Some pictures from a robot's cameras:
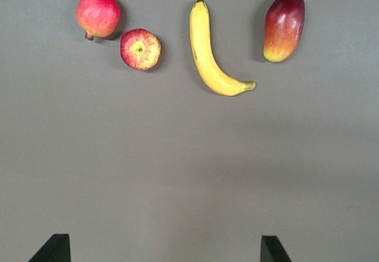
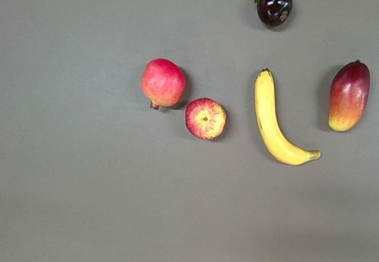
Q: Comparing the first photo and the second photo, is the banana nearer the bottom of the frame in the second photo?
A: Yes.
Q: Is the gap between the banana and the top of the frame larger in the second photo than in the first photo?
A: Yes.
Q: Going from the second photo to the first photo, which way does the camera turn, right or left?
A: Right.
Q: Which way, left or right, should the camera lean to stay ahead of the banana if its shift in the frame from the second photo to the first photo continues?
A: Left.
